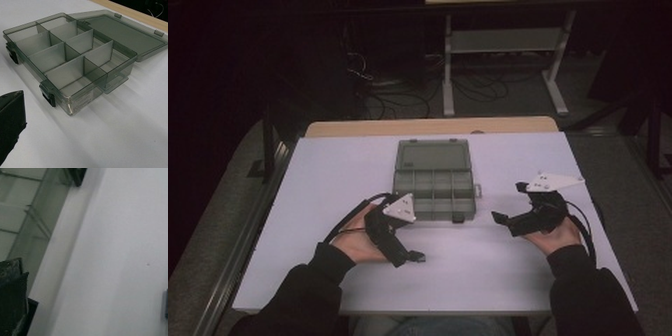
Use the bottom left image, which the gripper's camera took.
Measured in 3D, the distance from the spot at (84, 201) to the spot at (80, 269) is 0.056 metres.
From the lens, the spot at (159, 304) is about 0.154 metres away.
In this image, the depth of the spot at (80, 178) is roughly 0.188 metres.
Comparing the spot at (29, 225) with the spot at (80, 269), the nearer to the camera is the spot at (29, 225).
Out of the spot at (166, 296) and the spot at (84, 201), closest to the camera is the spot at (166, 296).
